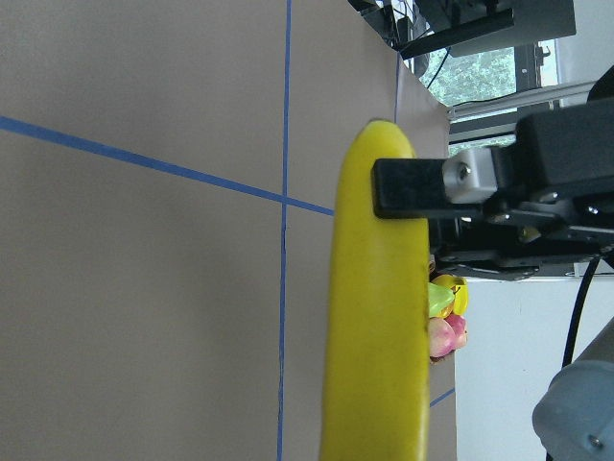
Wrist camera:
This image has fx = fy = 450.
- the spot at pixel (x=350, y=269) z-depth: 7.0 inches
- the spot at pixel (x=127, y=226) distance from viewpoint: 16.3 inches
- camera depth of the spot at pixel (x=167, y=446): 17.2 inches
